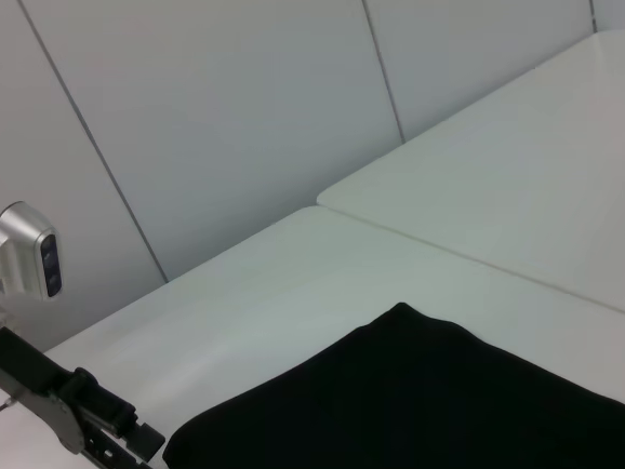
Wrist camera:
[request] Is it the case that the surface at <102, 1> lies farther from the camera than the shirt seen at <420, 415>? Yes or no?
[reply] Yes.
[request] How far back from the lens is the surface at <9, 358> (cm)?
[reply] I'd say 48 cm.
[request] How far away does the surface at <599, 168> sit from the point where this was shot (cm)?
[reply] I'd estimate 67 cm.
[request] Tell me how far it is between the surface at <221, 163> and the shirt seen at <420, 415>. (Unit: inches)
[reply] Around 19 in, point to point.
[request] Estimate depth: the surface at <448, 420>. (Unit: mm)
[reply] The camera is 431 mm from the surface at <448, 420>.
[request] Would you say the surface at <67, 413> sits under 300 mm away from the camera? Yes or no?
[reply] No.
